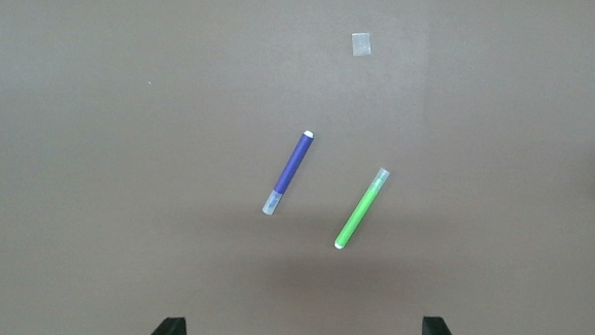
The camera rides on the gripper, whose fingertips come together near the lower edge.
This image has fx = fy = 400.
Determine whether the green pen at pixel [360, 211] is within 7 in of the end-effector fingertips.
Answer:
No
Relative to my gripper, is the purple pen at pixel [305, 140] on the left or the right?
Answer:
For the purple pen at pixel [305, 140], it's left.
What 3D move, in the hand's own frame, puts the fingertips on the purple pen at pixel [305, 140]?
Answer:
Move 1.0 in left, 3.0 in up and 15.9 in forward.
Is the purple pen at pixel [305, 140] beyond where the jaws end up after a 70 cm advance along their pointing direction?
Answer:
No
